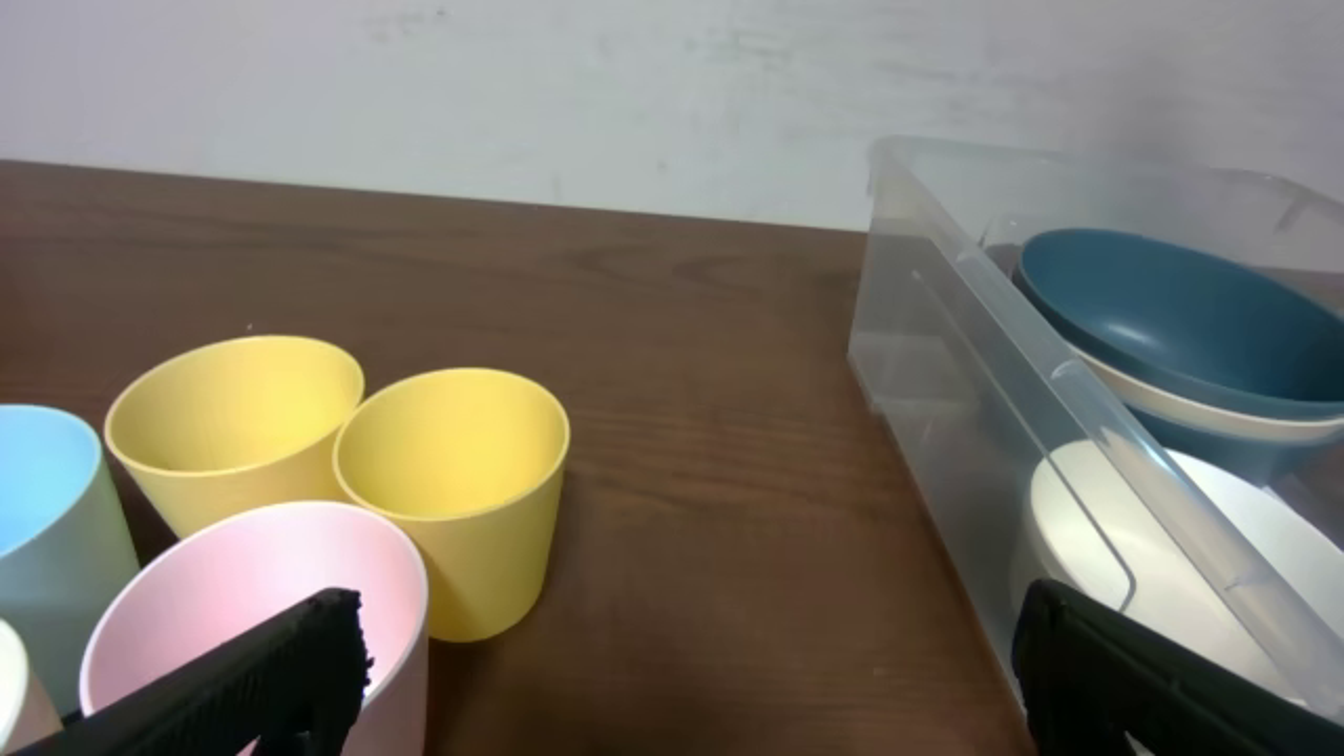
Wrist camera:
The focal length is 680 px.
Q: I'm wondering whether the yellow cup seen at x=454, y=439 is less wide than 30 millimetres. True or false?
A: false
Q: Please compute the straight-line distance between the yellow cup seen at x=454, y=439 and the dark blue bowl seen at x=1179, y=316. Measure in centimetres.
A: approximately 41.5 centimetres
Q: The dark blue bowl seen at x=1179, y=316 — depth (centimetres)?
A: approximately 40.3 centimetres
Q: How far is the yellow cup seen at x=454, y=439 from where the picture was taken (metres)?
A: approximately 0.273 metres
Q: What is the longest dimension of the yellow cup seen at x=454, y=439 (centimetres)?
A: approximately 9.5 centimetres
